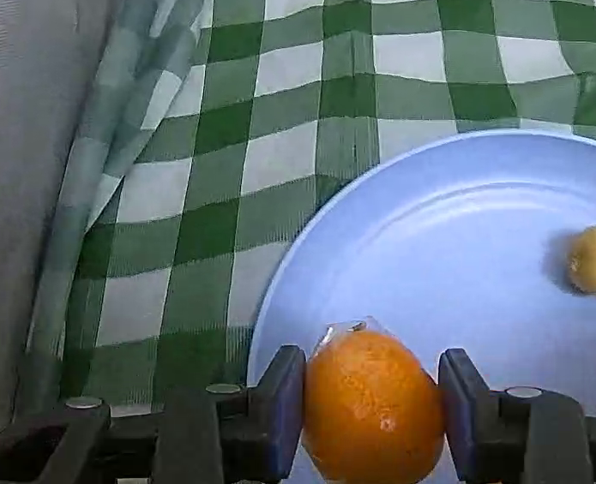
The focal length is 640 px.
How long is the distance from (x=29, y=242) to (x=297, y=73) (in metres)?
0.141

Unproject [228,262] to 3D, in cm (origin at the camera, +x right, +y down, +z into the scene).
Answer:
(-2.6, 0.8, 24.2)

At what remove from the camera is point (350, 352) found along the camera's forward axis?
138 mm

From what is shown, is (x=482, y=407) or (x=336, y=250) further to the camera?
(x=336, y=250)

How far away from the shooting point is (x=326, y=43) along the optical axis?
29.4cm

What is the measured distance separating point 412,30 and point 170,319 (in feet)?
0.570

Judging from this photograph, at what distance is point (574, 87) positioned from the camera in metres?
0.268

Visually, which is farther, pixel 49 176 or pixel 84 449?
pixel 49 176

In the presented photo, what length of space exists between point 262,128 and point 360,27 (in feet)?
0.242

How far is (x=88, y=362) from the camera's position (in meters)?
0.233

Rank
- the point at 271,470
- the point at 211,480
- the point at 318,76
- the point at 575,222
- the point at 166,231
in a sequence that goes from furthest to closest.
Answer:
the point at 318,76 > the point at 166,231 > the point at 575,222 > the point at 271,470 > the point at 211,480

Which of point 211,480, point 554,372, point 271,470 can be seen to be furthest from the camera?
point 554,372

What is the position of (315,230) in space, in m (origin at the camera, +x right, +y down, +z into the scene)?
(0.006, -0.004, 0.229)

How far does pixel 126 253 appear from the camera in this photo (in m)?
0.258

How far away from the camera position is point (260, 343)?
21.3cm

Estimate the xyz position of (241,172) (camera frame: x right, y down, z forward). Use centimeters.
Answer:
(-2.4, -2.9, 26.4)

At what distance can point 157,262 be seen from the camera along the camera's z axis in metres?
0.253

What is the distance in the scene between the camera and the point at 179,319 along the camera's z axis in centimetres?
23.5

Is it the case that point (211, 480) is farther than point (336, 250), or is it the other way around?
point (336, 250)

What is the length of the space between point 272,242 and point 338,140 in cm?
5.2

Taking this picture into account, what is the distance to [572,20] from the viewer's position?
0.288 m

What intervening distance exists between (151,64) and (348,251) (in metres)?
0.135

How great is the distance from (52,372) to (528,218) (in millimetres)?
193
